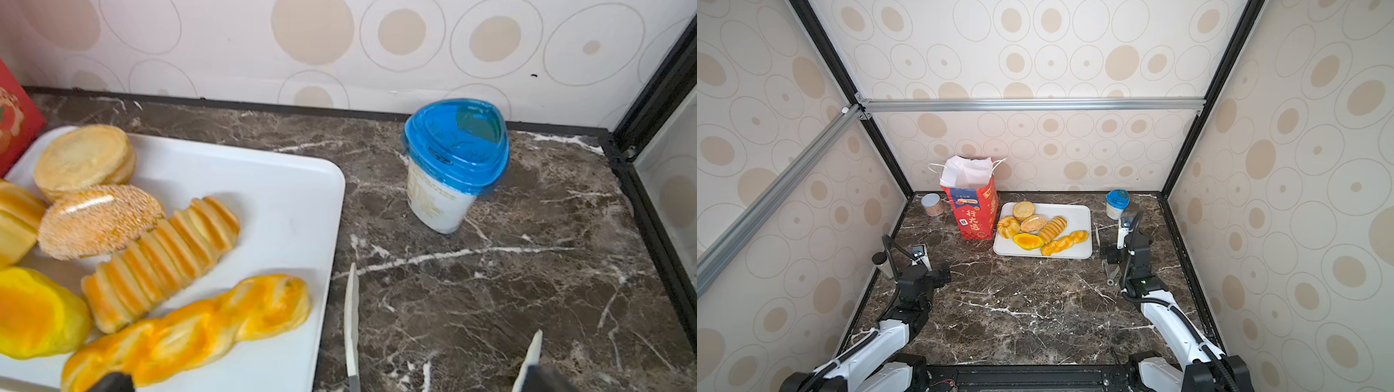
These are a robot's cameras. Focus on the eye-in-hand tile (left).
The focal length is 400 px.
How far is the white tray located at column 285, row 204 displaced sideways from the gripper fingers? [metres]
left by 0.046
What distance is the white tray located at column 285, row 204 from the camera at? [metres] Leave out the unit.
0.439
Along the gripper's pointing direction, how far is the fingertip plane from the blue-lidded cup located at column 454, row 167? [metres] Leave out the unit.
0.243
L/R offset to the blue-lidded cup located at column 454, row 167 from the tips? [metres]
right by 0.110
